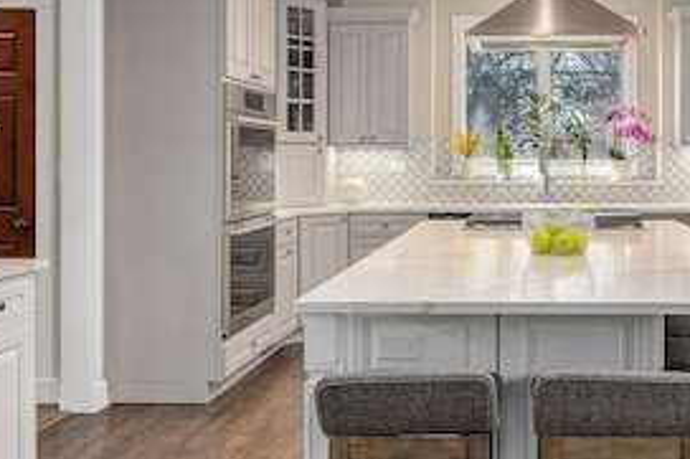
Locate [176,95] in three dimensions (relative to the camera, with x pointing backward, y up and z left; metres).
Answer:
(-4.95, 0.70, 0.84)

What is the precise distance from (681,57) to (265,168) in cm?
307

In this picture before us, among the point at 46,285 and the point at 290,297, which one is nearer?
the point at 46,285

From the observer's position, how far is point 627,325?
2500 millimetres

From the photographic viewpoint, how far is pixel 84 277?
4.92 m

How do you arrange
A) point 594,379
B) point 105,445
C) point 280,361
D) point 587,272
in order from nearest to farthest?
1. point 594,379
2. point 587,272
3. point 105,445
4. point 280,361

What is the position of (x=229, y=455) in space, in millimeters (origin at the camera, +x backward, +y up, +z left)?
(-4168, -957, 465)

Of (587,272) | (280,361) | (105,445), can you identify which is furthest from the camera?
(280,361)

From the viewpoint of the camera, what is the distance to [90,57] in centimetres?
483

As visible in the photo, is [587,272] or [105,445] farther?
[105,445]

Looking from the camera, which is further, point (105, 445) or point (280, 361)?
point (280, 361)

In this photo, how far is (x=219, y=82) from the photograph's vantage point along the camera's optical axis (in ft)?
16.1

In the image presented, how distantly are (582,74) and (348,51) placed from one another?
1823mm

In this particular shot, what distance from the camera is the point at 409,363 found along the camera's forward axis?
2632mm

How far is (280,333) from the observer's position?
5.98 m

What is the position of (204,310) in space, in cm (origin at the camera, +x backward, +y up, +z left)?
(-499, -41, 69)

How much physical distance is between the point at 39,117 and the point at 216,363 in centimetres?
155

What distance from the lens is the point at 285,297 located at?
6015mm

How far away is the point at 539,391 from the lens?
81.4 inches

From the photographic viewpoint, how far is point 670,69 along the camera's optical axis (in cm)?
652

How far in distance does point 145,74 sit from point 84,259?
38.5 inches

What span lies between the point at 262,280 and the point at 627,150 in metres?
3.00

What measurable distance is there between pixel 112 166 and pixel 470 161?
293 centimetres
